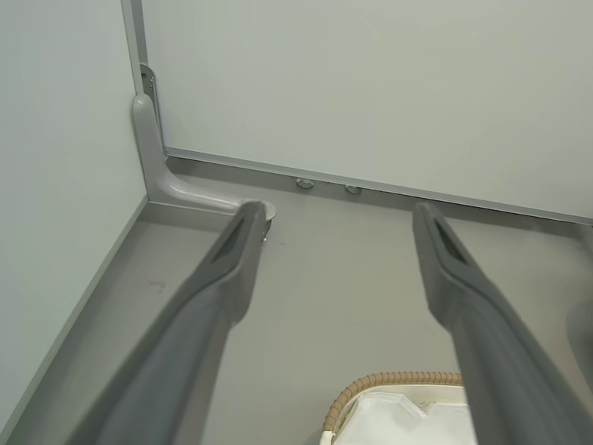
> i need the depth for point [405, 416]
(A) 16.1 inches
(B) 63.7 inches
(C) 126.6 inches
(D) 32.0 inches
(A)
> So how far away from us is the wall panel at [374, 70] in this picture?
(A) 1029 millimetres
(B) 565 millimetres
(B)
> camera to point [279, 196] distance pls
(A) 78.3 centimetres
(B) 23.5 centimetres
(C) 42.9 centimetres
(A)
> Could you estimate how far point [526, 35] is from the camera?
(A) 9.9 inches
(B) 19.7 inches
(B)
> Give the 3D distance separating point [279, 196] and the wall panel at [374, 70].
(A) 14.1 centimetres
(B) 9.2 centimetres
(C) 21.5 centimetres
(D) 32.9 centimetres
(D)
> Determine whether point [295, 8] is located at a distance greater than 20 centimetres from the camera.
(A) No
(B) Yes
(B)
